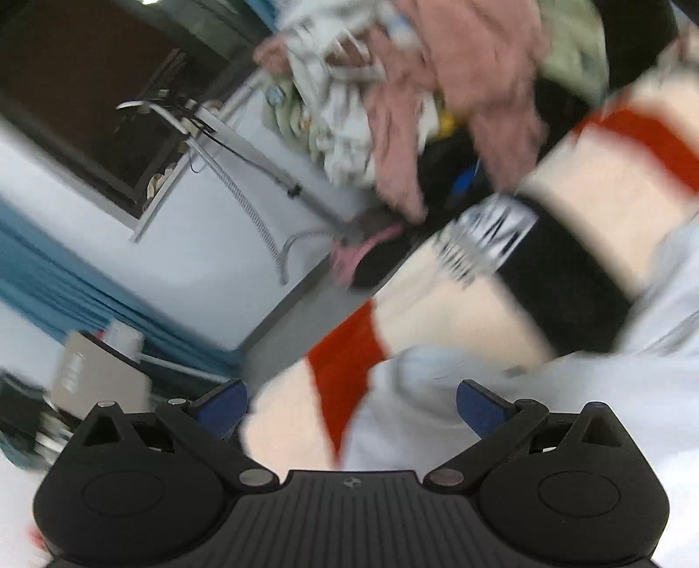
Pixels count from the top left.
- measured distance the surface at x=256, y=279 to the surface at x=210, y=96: 33.4 in
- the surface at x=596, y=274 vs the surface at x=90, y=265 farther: the surface at x=90, y=265
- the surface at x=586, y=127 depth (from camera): 10.0 in
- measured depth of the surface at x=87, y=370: 31.5 in
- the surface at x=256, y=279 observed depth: 58.0 in
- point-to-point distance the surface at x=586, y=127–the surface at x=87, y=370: 51.7 in
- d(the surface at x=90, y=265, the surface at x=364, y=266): 49.4 in
